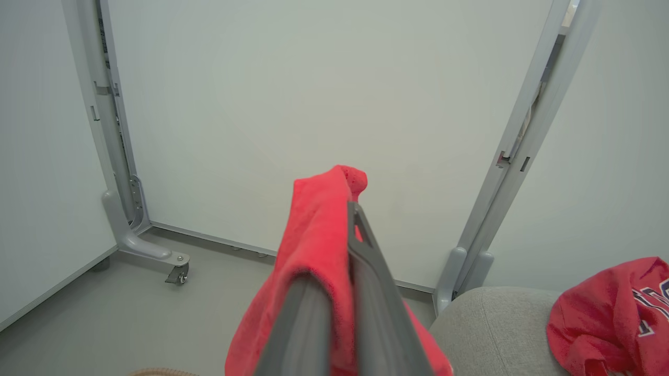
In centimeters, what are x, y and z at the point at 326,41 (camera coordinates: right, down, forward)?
(-1.8, -34.5, 53.3)

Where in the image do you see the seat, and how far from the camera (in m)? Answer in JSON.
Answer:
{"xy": [496, 324], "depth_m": 0.352}

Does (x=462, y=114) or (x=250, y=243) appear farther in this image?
(x=250, y=243)

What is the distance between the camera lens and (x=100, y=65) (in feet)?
1.974

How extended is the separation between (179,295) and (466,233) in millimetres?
817

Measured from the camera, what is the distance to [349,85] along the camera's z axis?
56.9cm

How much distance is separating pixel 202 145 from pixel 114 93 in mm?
274

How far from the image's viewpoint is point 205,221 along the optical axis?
0.819m

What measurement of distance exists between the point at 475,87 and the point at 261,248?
718mm

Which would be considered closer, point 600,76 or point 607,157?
point 600,76

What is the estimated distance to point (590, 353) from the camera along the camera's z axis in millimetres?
245

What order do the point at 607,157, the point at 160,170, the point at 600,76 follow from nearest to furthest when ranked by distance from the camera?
the point at 600,76
the point at 607,157
the point at 160,170

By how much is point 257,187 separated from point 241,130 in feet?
0.520

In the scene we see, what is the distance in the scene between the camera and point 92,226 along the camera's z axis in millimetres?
651

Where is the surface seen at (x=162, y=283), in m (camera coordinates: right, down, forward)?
(-0.518, 0.235, 0.748)

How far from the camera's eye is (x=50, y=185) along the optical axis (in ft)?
1.747

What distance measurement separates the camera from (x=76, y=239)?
0.613 metres

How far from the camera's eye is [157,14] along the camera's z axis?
1.852ft
